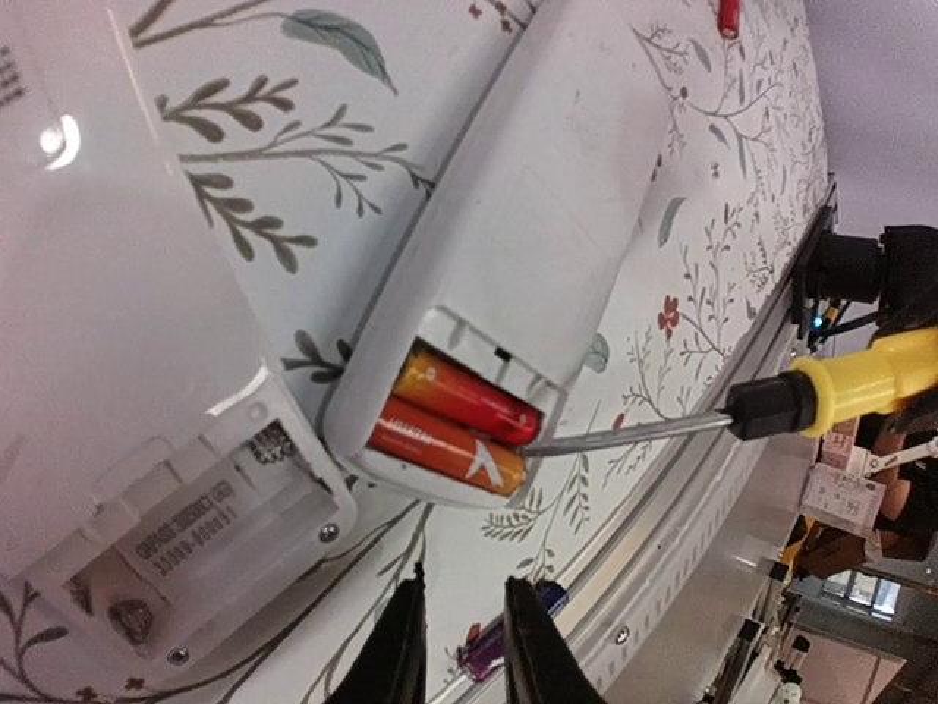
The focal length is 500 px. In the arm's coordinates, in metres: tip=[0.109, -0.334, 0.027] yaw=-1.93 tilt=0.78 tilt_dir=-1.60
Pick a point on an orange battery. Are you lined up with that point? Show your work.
Orange battery: pixel (408, 433)
Spot straight below the gripper: (396, 548)
Offset right in the image ≈ -0.004 m
Offset up in the image ≈ 0.035 m
Image right, in the arm's axes = (cos(yaw), sin(yaw)) = (cos(-1.93), sin(-1.93)) = (-0.352, -0.936)
Image up, in the arm's axes = (-sin(yaw), cos(yaw)) = (0.936, -0.352)
Move = offset right × image right + offset up × image up = -0.004 × (-0.352, -0.936) + 0.035 × (0.936, -0.352) = (0.034, -0.009) m
Goal = tip + move = (0.109, -0.334) + (0.034, -0.009) = (0.143, -0.343) m
Distance to move = √(0.034² + (-0.009)²) = 0.035 m
Lined up (within 0.02 m)? 0.035 ≥ 0.02, so no
